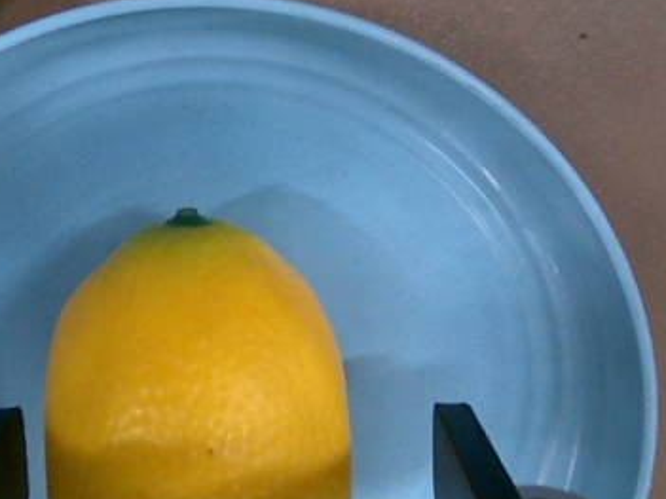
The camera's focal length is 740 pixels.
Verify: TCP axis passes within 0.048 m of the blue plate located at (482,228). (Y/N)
N
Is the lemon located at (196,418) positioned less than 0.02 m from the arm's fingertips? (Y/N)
N
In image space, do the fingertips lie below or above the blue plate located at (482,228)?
below
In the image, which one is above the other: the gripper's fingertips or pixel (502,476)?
the gripper's fingertips
